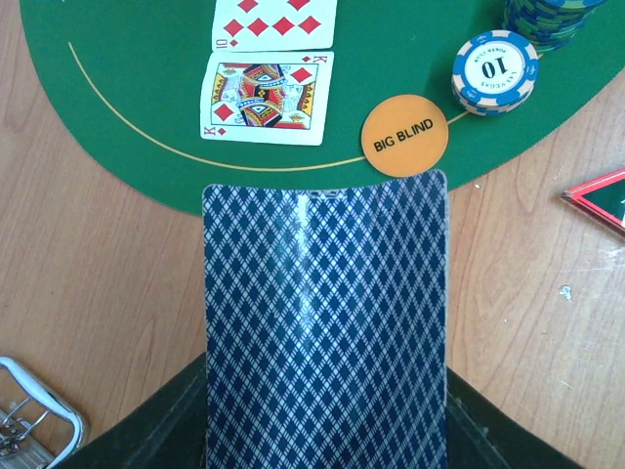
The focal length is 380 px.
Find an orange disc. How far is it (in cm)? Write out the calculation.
Location: (404, 139)
Edges: (374, 166), (435, 105)
Span in pixels = sqrt((435 - 374)**2 + (166 - 105)**2) = 86 px
True span ~ 4.8 cm
Distance from the camera = focal length * true span / span in pixels = 380 * 4.8 / 86 = 21.2 cm
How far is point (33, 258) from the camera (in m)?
0.286
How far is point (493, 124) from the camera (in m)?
0.210
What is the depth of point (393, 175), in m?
0.219
